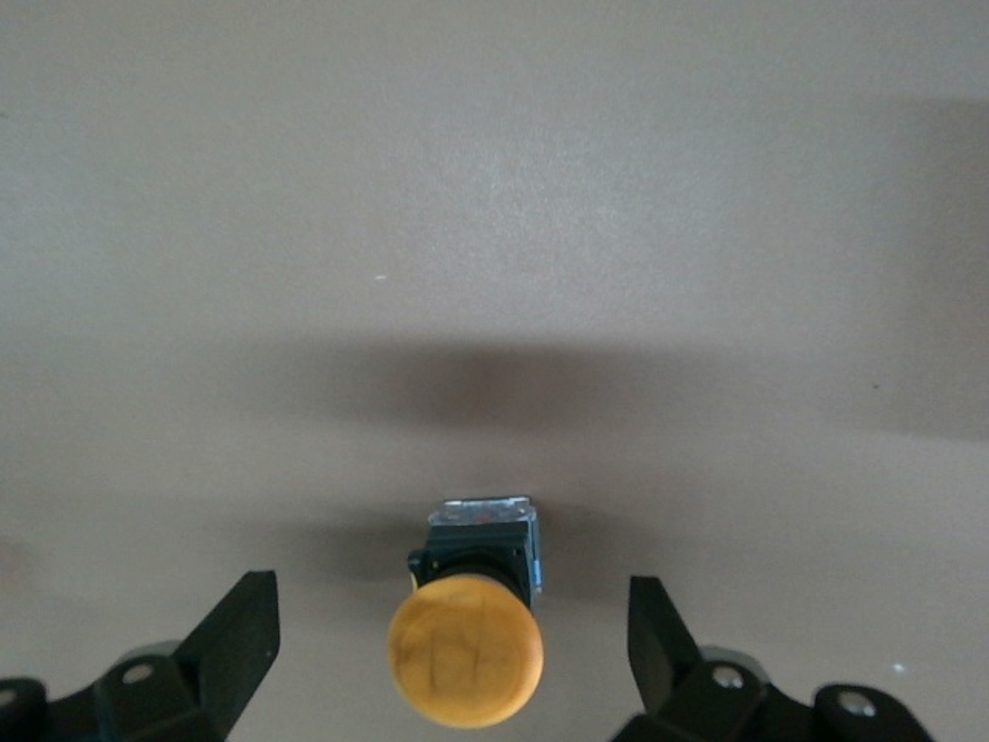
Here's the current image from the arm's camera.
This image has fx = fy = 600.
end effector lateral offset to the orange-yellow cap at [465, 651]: right: 0.003 m
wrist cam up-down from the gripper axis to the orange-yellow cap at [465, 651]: down: 0.004 m
